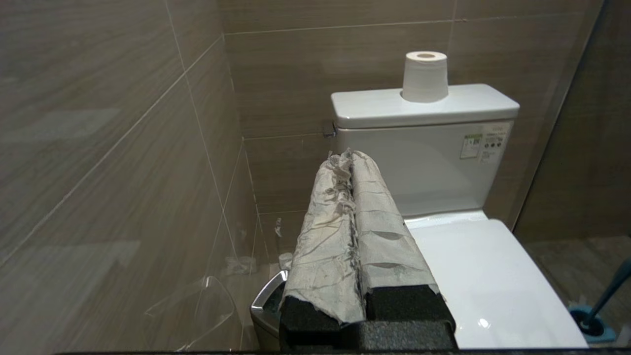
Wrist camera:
If you convert top-origin pixel y to y-up coordinates using y' = height - y, which has the smaller y', the paper roll or the white tank?
Answer: The white tank
Which border of the image, right or left, is farther from the paper roll?
Answer: Left
Which border of the frame, left or right, lies furthest from the white tank?
Answer: Left
